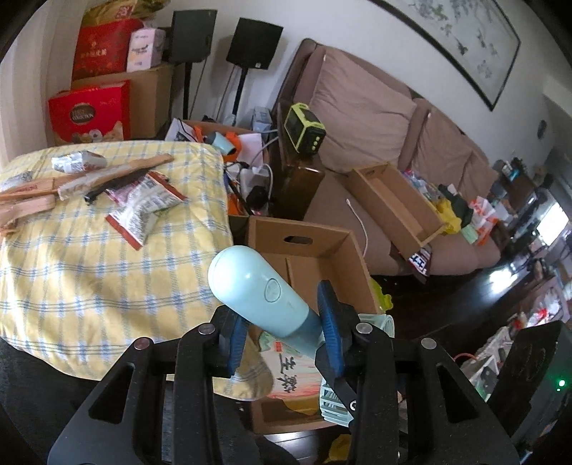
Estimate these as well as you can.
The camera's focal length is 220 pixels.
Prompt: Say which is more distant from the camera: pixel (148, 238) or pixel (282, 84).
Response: Pixel (282, 84)

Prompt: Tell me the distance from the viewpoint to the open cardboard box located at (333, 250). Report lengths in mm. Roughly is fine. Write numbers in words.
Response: Five hundred forty-two millimetres

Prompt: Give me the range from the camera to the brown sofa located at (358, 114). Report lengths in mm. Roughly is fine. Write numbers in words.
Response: Seven hundred seventy-seven millimetres

